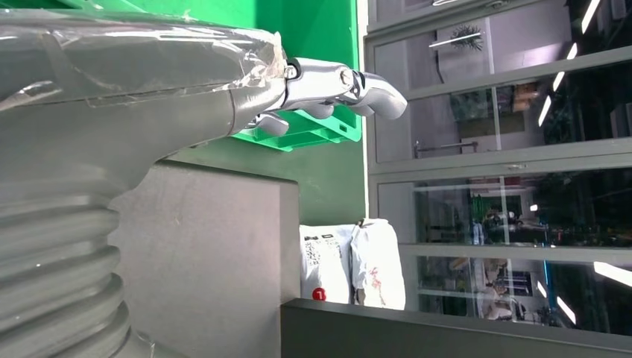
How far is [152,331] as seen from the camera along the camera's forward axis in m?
0.226
